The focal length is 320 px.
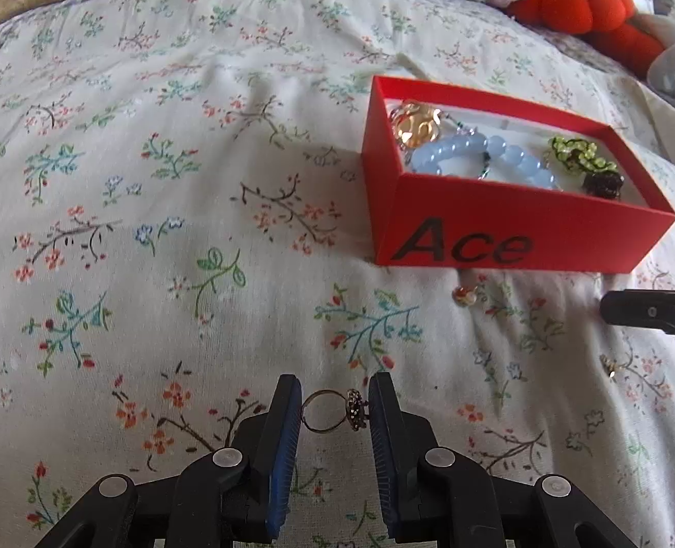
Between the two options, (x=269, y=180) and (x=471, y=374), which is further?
(x=269, y=180)

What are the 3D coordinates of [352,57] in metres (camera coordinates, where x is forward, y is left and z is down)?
(0.363, -0.016, -0.235)

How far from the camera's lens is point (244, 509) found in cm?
6.6

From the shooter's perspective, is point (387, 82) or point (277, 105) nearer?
point (387, 82)

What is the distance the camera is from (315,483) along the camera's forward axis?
115 mm

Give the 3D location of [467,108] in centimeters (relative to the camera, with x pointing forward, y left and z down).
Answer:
(20.7, -7.9, -10.2)

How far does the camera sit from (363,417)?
0.442ft

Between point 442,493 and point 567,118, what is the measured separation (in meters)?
0.243

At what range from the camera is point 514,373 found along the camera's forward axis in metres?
0.156

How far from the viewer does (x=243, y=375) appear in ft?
0.453

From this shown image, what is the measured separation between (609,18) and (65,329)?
1.017 m

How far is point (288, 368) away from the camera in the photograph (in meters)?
0.143

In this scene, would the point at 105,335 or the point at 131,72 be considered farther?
the point at 131,72

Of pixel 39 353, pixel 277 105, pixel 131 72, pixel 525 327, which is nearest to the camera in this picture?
pixel 39 353

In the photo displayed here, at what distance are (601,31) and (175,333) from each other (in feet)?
3.221

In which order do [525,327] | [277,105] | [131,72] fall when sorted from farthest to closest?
[131,72] → [277,105] → [525,327]

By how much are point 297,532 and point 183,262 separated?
0.390ft

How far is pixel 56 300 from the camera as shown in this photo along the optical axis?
13.3 centimetres

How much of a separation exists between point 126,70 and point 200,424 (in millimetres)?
312

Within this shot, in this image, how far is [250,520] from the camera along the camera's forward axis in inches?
2.47

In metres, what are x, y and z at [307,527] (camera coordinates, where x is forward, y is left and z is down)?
(0.103, 0.010, 0.083)

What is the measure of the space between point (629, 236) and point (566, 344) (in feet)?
0.251

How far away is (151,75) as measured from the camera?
26.1 cm
